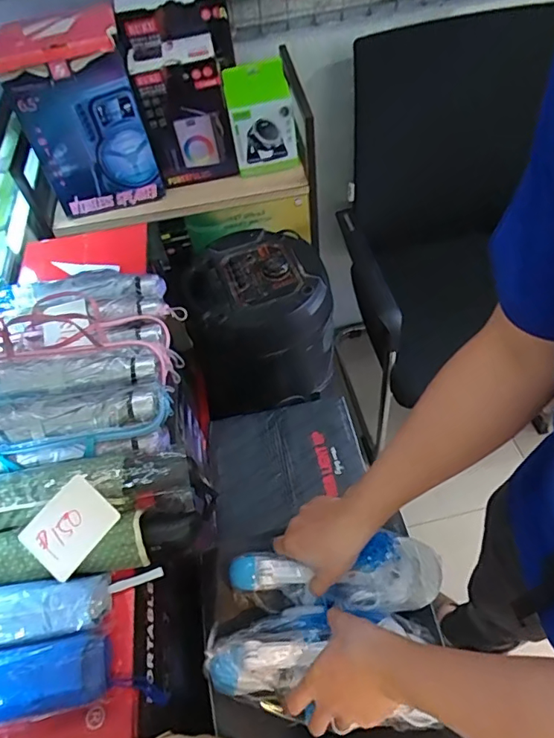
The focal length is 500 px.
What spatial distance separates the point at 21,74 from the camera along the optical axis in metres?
0.79

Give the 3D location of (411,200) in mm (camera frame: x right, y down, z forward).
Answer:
(336, -422, 1261)

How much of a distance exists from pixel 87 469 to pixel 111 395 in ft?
0.27

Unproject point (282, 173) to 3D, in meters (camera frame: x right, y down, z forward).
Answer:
(0.011, -0.372, 0.960)

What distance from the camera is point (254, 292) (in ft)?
2.90

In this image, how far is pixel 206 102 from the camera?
85.8 centimetres

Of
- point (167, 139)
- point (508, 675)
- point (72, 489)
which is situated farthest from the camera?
point (167, 139)

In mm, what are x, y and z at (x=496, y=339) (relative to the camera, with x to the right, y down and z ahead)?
(194, -26, 447)

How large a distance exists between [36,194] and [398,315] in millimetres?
728

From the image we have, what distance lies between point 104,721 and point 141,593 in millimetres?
124

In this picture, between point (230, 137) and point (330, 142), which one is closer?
point (230, 137)

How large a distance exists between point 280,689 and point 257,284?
608mm

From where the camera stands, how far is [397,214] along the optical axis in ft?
4.11

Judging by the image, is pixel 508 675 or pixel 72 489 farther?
pixel 72 489

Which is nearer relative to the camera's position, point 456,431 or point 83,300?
point 456,431

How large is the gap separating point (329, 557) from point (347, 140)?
101.4 cm

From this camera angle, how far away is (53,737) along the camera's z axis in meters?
0.46

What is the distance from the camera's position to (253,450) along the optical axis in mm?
924

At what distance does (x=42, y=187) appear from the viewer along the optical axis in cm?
92.0

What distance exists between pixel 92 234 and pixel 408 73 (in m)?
0.77

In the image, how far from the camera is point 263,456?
0.92m

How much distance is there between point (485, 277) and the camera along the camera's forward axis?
125.0 cm

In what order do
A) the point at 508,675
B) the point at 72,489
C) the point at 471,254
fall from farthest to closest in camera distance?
the point at 471,254
the point at 72,489
the point at 508,675
